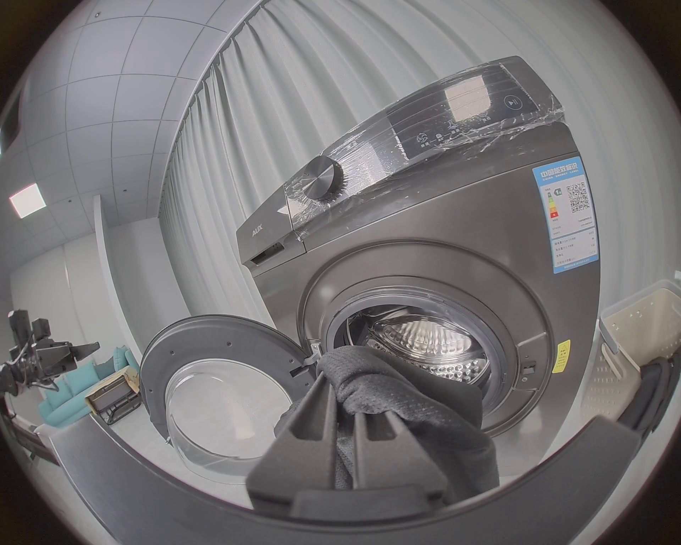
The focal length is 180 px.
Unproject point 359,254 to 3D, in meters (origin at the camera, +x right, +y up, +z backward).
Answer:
(0.025, 0.024, -0.257)

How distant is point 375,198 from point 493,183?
128mm

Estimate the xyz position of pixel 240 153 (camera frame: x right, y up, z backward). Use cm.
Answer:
(-69.5, 81.5, -103.7)

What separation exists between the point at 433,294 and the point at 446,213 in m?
0.100

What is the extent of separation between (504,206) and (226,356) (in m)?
0.484

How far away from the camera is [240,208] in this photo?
3.741 ft

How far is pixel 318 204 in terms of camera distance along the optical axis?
24.4 cm

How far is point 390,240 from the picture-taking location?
0.218m

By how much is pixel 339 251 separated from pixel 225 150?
4.811 feet

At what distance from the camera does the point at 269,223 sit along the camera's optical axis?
1.041ft

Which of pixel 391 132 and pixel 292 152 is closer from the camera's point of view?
pixel 391 132

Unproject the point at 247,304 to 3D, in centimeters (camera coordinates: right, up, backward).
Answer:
(-80.5, -28.2, -146.8)

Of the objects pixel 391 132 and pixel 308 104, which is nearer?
pixel 391 132

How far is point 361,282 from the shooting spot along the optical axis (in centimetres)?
27.4

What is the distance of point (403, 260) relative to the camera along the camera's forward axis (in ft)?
0.739

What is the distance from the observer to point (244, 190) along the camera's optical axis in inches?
41.94

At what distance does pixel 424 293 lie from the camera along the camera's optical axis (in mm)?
221

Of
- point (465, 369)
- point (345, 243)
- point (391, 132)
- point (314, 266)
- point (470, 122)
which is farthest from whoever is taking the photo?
point (465, 369)

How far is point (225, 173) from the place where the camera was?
1.138 m

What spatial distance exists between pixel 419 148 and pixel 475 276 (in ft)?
0.499

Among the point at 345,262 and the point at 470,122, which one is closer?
the point at 470,122

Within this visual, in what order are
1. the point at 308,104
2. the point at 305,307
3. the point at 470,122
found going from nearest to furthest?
the point at 470,122 < the point at 305,307 < the point at 308,104

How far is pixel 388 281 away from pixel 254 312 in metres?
1.473
